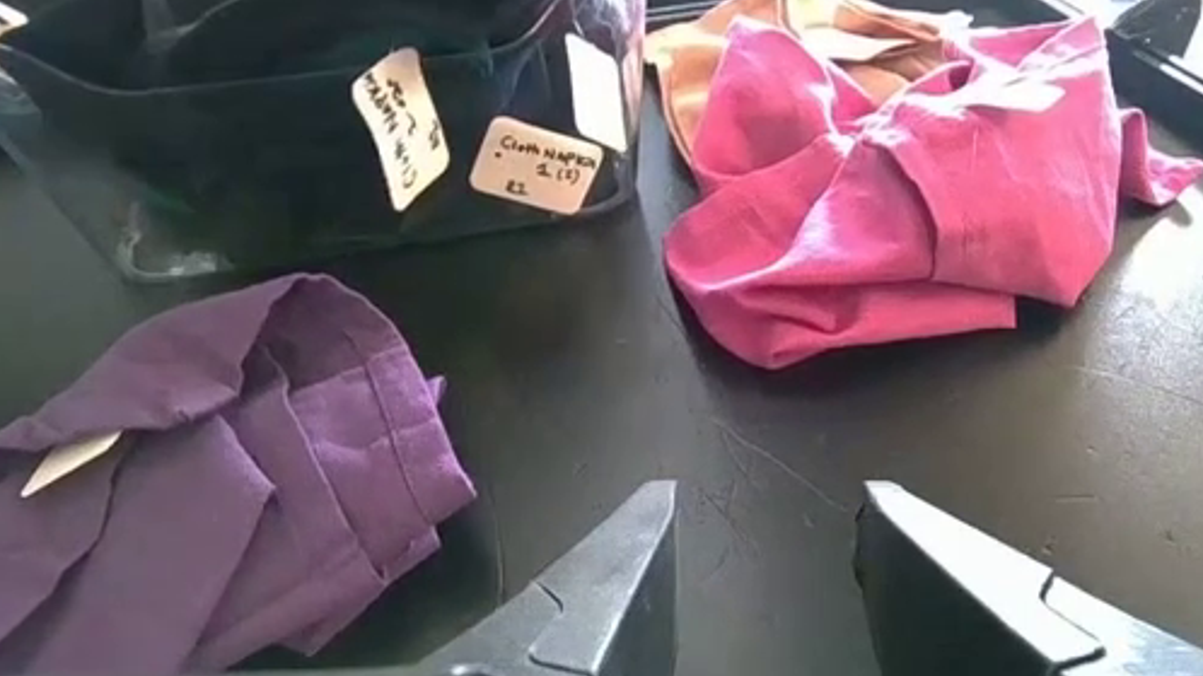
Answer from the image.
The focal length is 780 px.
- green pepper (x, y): not in the image
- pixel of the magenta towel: (931, 172)
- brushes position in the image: not in frame
